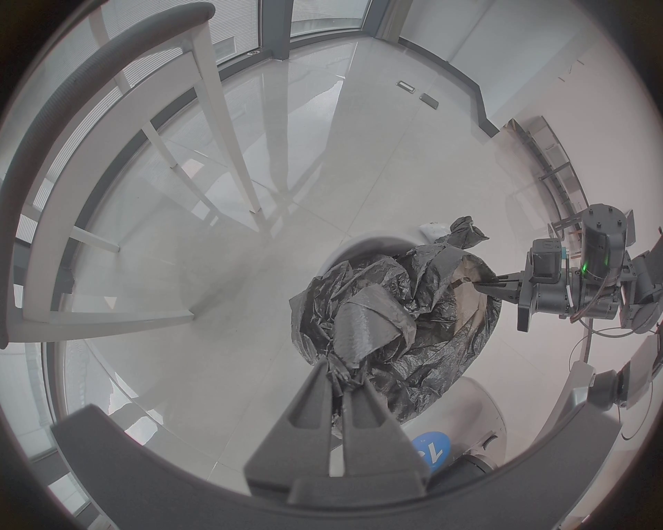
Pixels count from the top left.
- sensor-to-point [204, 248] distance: 41 centimetres
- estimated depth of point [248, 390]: 36 centimetres
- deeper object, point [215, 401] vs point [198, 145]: point [198, 145]
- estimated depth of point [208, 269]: 40 centimetres
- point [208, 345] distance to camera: 37 centimetres
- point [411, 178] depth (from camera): 57 centimetres
